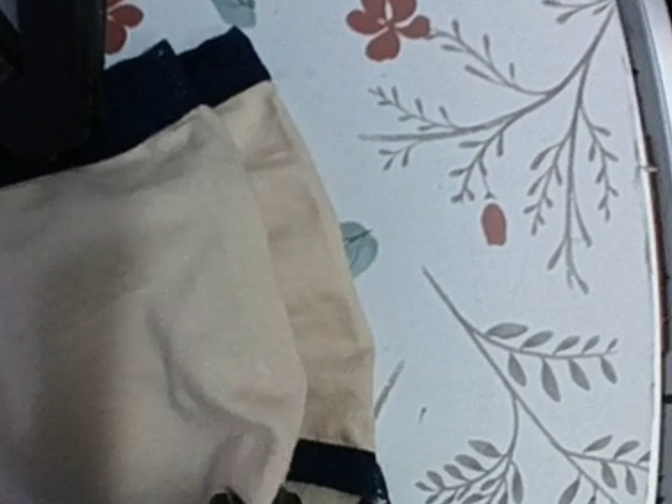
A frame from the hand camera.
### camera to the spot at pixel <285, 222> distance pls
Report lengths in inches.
That's 4.4 in.

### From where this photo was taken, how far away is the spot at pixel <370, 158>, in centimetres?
I'd estimate 12.1 cm.

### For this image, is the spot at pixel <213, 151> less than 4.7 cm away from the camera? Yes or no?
no

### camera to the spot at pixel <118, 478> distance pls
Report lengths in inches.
Roughly 4.0 in.

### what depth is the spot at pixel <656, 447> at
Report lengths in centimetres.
It's roughly 11.9 cm from the lens.

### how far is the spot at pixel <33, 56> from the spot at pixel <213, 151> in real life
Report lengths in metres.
~0.039 m

